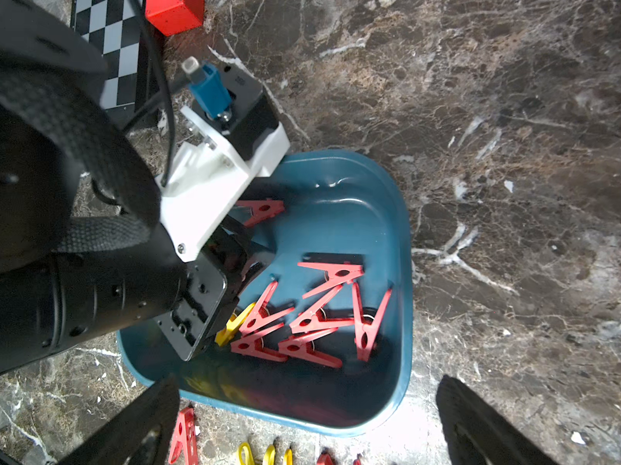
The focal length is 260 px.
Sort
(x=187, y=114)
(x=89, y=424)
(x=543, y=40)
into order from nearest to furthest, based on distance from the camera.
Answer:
(x=187, y=114) < (x=543, y=40) < (x=89, y=424)

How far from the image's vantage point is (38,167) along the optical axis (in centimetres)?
6.5

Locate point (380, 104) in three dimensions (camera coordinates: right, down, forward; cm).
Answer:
(6.0, -10.1, 22.6)

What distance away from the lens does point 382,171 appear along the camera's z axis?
156 millimetres

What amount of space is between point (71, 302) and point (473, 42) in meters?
0.291

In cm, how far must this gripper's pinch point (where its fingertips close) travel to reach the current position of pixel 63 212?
9.5

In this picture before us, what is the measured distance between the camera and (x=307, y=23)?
0.255 metres

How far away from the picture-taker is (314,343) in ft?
0.748

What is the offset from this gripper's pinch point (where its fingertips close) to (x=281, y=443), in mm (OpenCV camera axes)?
(-26, 130, 143)

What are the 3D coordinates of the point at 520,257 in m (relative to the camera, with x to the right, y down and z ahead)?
(0.147, 0.017, 0.185)

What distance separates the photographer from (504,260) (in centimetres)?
18.8

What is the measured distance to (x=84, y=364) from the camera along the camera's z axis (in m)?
0.338

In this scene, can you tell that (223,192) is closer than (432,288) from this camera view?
Yes

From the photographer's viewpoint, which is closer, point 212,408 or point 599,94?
point 599,94

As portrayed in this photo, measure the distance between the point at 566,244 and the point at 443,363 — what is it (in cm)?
11.2

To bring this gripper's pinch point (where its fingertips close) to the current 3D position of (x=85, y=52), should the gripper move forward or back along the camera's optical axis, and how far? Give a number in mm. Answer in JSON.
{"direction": "back", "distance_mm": 20}

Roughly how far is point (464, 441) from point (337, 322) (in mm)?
136

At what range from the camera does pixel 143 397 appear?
79 mm

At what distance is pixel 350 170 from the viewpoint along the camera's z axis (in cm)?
17.5

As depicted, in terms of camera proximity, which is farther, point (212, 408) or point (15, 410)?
point (15, 410)

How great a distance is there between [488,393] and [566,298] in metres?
0.080

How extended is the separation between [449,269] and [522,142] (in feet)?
0.319

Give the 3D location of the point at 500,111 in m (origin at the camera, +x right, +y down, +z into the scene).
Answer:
(0.139, -0.083, 0.195)

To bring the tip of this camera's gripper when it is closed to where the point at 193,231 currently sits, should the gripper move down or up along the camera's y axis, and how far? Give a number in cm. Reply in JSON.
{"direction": "up", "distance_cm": 5.3}

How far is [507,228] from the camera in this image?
18.9 cm

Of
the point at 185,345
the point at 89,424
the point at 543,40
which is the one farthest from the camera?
the point at 89,424

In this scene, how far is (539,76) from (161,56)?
0.383 meters
